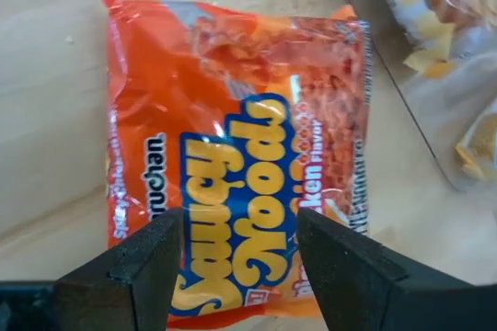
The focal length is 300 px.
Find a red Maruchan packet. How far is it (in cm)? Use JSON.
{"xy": [240, 86], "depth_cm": 11.1}
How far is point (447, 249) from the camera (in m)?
0.204
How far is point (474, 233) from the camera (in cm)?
21.3
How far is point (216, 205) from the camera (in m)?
0.115
